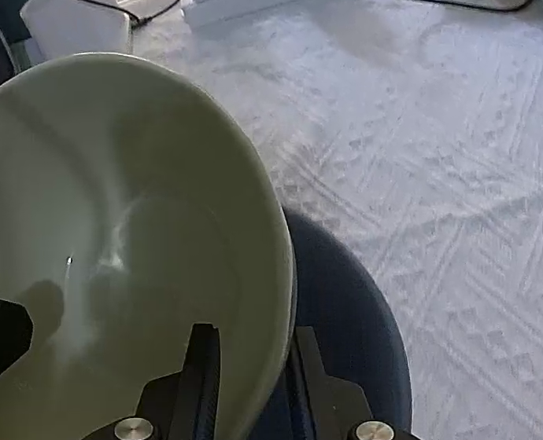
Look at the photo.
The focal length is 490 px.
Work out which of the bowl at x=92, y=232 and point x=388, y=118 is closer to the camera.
Going with the bowl at x=92, y=232.
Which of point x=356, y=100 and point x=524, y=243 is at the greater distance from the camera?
Probably point x=356, y=100.
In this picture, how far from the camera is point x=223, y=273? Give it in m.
Somewhere near 0.146 m.
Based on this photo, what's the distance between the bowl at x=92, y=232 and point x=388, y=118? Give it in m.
~0.201 m
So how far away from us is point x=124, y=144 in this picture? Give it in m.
0.142 m, roughly.
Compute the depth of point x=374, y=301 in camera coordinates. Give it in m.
About 0.142 m.
